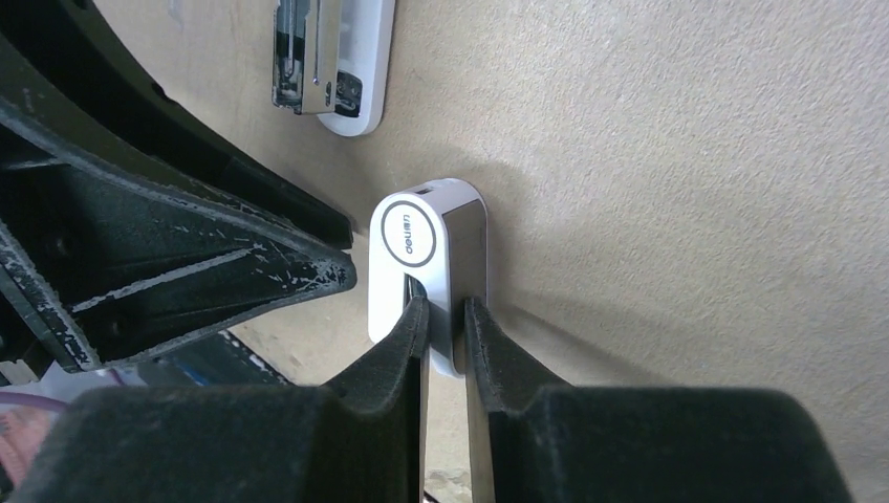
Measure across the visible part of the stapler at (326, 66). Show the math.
Physical span ≈ 3.6 cm
Endpoints: (274, 66), (387, 68)
Apparent span = √((387 − 274)² + (68 − 66)²) = 113 px
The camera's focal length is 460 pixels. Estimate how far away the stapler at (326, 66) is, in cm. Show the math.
Distance = focal length × physical span / apparent span = 460 × 3.6 / 113 = 14.7 cm
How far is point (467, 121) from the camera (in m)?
0.146
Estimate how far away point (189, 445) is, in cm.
3.2
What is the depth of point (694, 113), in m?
0.110
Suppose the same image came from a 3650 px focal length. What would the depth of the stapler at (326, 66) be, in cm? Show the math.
Distance = focal length × physical span / apparent span = 3650 × 3.6 / 113 = 116.3 cm
